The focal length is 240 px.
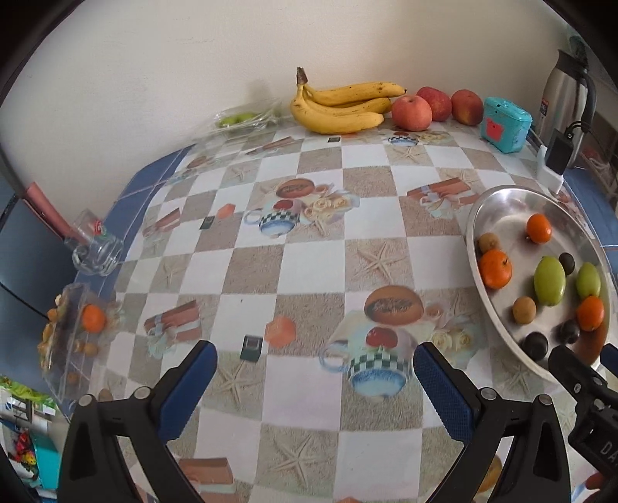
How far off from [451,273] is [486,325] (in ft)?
0.202

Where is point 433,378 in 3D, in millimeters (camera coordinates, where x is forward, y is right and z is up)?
(85, 52, -45)

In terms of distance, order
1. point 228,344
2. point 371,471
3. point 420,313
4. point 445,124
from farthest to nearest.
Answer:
1. point 445,124
2. point 228,344
3. point 420,313
4. point 371,471

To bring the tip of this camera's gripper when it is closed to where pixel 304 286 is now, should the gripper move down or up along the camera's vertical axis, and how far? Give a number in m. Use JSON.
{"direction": "up", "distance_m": 0.021}

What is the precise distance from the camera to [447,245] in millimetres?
217

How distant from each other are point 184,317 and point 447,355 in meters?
0.267

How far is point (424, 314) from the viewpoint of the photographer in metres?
0.189

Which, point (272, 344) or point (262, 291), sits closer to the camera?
point (272, 344)

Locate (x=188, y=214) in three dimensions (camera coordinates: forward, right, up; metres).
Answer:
(0.333, -0.198, 0.093)

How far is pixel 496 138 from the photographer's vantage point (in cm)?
26.9

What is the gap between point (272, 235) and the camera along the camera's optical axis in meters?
0.271

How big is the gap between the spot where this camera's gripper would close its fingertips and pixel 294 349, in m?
0.075

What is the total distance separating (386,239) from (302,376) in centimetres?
15.6

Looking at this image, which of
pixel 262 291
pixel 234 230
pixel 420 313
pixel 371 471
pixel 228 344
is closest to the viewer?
pixel 371 471

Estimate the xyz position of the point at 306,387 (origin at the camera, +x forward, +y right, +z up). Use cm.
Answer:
(17.8, -0.6, -9.4)

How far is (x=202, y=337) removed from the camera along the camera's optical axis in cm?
22.1

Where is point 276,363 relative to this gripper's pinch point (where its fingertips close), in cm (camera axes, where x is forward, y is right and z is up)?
(6.3, -3.1, -4.4)

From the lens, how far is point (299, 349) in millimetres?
196

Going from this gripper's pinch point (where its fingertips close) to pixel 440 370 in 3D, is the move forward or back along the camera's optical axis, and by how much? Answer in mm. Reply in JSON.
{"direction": "back", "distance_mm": 49}

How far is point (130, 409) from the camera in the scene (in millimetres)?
51

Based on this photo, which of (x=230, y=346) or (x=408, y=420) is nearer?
(x=408, y=420)

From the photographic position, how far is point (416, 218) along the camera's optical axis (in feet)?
0.790

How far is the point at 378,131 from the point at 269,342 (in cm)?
37.2

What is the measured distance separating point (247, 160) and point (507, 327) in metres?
0.435

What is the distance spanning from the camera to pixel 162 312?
24.9 cm

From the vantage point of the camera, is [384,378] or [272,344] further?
[272,344]

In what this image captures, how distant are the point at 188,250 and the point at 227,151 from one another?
0.252 meters
